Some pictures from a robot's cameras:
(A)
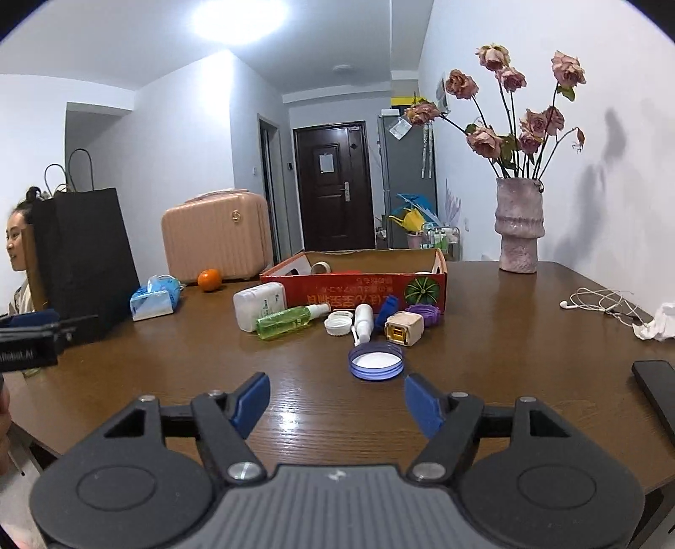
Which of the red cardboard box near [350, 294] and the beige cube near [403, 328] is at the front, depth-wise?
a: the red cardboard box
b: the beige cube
b
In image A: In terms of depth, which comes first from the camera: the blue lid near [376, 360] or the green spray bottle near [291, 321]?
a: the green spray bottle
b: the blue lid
b
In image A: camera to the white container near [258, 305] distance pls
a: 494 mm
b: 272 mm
a
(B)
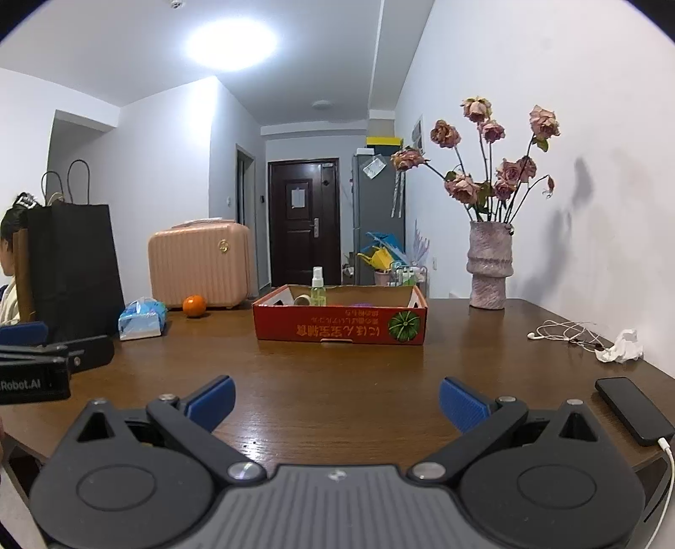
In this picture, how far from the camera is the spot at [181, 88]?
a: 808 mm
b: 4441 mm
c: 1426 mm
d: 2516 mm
d
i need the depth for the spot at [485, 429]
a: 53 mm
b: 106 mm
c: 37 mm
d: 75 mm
d
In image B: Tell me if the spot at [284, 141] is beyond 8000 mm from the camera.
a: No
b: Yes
a
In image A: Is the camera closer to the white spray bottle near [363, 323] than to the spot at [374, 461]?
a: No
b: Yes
a
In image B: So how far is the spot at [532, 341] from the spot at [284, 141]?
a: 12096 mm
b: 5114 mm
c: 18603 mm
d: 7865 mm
b
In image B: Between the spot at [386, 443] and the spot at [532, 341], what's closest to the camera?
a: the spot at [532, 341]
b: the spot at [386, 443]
b
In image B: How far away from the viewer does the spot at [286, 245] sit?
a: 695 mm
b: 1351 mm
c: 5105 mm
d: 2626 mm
c
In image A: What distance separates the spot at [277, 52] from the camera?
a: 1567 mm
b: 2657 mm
b
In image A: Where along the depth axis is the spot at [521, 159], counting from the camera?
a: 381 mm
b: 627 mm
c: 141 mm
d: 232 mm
b
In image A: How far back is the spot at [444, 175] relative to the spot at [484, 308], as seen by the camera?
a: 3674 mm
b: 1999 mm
b
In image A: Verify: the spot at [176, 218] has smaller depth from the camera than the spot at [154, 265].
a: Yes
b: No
a
